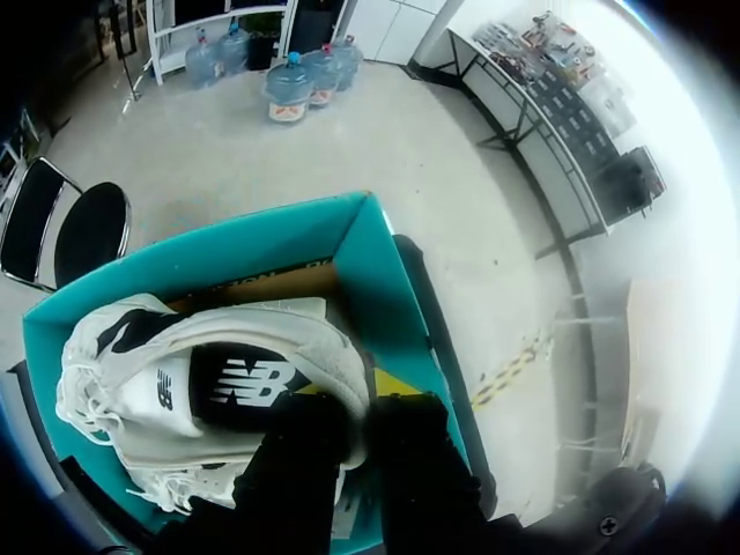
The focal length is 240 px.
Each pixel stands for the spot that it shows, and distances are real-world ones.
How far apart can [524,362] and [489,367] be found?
39.6 centimetres

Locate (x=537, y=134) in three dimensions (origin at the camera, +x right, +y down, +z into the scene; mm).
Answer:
(1737, -1446, 1631)

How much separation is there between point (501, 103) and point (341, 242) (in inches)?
114.98

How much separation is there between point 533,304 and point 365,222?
190.0 cm

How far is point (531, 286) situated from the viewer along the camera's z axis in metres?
1.582

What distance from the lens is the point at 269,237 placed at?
19.1 centimetres

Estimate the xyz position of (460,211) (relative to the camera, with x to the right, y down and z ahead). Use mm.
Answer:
(662, -466, 1504)

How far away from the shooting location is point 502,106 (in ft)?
6.058

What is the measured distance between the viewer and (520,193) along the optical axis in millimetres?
1852

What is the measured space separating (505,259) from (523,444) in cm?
147.8

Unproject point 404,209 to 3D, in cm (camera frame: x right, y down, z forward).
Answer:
(24.1, -40.6, 135.4)

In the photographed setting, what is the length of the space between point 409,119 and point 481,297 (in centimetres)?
145.7

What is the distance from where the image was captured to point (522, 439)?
1274mm

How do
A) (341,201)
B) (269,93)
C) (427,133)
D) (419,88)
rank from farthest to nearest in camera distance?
(419,88), (427,133), (269,93), (341,201)

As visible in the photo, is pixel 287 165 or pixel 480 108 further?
pixel 480 108

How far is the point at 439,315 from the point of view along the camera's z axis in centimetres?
34.5

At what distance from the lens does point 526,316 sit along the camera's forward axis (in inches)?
58.75

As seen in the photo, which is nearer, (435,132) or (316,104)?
(316,104)

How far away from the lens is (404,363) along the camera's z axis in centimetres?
21.3

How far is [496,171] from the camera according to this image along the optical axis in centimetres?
180.3

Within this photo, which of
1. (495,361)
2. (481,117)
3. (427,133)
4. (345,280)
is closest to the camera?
(345,280)

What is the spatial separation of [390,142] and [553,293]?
1846 millimetres

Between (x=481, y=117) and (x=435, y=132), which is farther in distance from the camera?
(x=481, y=117)
